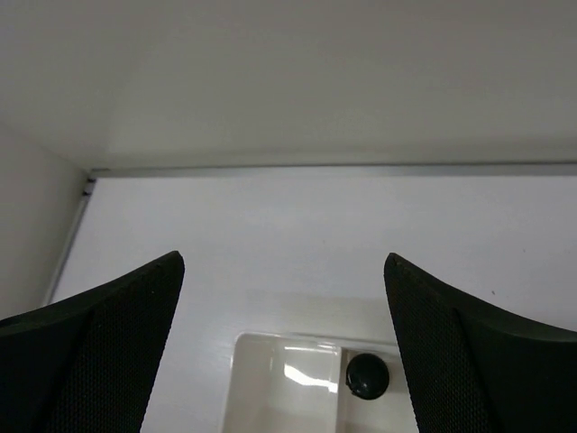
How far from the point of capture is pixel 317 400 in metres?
0.431

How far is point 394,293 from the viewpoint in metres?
0.132

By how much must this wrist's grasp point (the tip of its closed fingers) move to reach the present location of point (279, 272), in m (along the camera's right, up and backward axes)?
(-0.018, -0.065, -0.360)

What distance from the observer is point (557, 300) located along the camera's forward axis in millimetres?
399

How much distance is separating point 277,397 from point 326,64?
0.398 meters

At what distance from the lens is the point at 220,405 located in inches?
18.28

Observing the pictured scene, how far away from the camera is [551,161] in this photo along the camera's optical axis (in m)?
0.473

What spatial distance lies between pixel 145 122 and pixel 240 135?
141mm

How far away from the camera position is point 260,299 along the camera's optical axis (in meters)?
0.503

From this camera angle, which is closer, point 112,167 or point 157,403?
point 157,403

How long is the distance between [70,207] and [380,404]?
68.2 cm

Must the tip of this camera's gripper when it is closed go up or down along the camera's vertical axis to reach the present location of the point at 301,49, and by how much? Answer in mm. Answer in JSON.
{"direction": "up", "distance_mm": 181}

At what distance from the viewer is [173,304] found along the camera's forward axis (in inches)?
5.43

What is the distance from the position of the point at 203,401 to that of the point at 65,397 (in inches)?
18.05

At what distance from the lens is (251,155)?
57.8 centimetres

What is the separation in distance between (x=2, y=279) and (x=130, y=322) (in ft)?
2.241

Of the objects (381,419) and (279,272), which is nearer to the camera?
(381,419)

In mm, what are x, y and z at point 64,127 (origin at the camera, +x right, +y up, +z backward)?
(-381, 142, -574)

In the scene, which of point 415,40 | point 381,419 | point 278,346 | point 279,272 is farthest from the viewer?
point 279,272

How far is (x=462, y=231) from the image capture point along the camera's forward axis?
457 millimetres

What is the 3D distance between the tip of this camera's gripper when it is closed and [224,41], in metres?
0.286

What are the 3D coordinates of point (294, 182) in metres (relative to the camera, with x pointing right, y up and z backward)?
(-0.003, 0.049, -0.558)

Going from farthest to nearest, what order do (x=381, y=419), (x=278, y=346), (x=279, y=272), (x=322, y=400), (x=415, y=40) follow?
(x=279, y=272), (x=278, y=346), (x=322, y=400), (x=381, y=419), (x=415, y=40)

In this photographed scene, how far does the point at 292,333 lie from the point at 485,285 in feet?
0.820

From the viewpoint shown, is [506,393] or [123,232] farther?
[123,232]

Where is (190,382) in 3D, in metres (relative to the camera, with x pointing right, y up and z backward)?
(-0.147, -0.234, -0.487)

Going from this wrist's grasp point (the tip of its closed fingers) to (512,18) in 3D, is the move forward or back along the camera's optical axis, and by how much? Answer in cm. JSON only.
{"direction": "forward", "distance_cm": 13.5}
